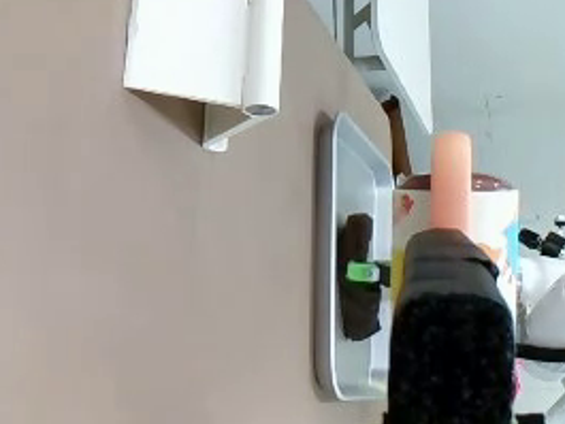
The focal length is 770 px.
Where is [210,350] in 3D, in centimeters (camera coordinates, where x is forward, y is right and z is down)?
(60.8, -5.9, 10.9)

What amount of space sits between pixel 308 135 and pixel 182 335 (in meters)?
0.35

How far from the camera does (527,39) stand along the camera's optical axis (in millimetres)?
3430

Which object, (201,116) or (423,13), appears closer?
(201,116)

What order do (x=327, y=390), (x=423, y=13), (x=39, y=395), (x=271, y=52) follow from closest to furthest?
(x=39, y=395)
(x=271, y=52)
(x=327, y=390)
(x=423, y=13)

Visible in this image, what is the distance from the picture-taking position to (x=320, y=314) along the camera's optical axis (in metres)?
0.85

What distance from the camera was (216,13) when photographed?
1.799 ft

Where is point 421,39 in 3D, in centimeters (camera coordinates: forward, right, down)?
(182.4, 33.0, -42.0)

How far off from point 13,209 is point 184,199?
19.3 cm

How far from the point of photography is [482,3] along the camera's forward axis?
10.675 ft

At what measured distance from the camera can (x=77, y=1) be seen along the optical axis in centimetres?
46.4

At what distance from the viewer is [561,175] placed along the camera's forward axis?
368.6 centimetres

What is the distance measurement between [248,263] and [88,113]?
0.25 m

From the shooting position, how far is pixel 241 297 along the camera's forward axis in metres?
0.67

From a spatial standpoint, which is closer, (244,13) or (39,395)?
(39,395)

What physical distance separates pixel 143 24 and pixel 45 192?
15.5 centimetres

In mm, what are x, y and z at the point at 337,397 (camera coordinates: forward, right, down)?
(876, 61, 214)

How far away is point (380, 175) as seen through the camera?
3.665 ft

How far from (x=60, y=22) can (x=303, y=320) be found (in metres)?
0.45

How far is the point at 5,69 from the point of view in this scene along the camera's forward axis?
40.1 cm

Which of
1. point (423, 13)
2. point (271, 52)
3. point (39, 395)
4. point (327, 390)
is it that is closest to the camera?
point (39, 395)

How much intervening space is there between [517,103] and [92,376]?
3659mm
